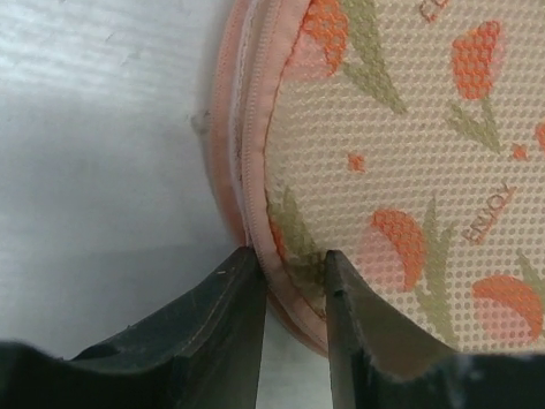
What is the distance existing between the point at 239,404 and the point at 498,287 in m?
0.10

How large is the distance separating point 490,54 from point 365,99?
1.57 inches

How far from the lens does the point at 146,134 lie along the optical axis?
0.448 ft

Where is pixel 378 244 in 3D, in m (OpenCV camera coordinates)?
(0.032, 0.012, 0.147)

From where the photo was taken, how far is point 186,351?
0.241 ft

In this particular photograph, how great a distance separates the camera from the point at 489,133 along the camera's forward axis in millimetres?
145

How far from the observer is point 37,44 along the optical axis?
124 mm

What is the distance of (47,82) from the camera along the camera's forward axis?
0.413 feet

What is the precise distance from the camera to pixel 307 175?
0.445 ft

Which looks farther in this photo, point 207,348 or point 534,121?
point 534,121

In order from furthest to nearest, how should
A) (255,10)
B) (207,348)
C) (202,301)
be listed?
(255,10)
(202,301)
(207,348)

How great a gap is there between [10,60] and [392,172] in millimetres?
102

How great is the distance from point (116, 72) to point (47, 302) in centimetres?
6.3

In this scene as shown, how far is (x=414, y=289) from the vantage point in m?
0.15

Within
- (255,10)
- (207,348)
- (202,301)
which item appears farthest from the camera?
(255,10)

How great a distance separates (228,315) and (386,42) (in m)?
0.08

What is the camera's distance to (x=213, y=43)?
0.459ft

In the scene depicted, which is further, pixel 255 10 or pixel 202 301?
pixel 255 10

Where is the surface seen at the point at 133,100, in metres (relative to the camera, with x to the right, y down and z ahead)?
(-0.036, -0.027, 0.134)

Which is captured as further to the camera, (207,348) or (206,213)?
(206,213)

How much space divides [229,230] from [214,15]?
0.201 feet

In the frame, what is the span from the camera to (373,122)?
0.445 ft

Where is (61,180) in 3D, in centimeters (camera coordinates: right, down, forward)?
(-5.3, -0.6, 13.1)
